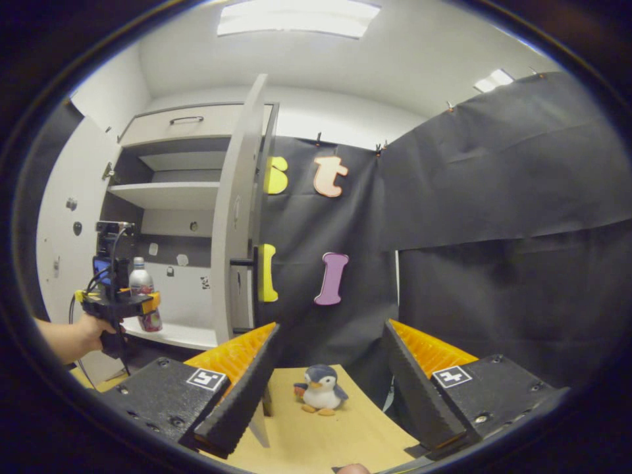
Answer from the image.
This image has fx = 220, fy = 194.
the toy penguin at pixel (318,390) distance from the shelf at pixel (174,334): 47.4 cm
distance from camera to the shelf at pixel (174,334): 46.8 cm
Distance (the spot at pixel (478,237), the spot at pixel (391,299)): 63.3 cm
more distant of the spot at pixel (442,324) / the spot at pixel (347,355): the spot at pixel (347,355)
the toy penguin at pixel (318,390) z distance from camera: 46.6 cm
